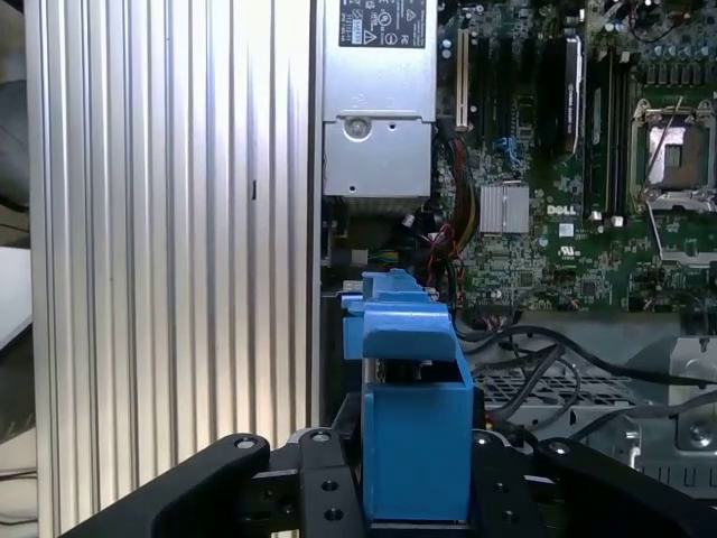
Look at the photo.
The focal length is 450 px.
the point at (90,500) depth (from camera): 43 cm
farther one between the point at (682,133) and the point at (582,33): the point at (682,133)
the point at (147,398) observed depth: 43 cm
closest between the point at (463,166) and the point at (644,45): the point at (463,166)
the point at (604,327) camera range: 42 cm
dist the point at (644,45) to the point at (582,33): 11 cm
